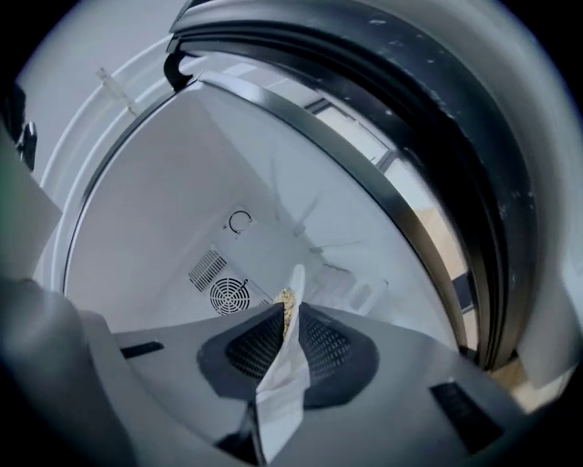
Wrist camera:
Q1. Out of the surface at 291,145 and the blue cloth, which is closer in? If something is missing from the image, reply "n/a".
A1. n/a

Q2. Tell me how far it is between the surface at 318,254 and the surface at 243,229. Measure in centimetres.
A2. Around 15.1 cm.

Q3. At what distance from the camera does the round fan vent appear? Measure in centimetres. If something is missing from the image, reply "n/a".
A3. 24.6 cm or so.

